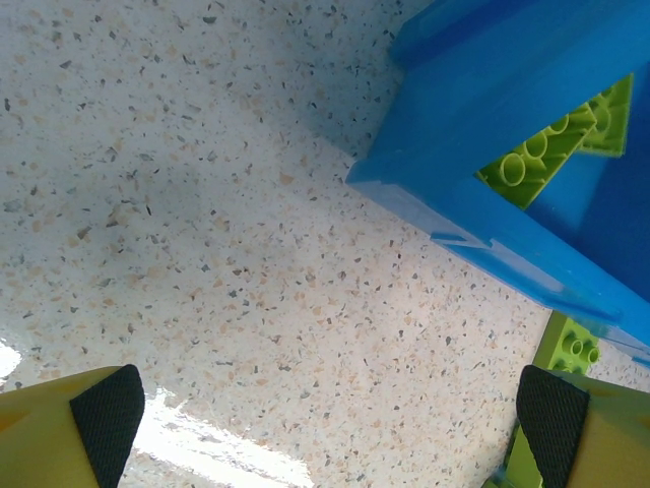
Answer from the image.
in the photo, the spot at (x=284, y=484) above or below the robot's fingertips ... below
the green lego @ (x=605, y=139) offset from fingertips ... right by 5.3 in / up by 1.2 in / forward by 5.1 in
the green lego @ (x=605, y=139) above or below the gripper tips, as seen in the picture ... above
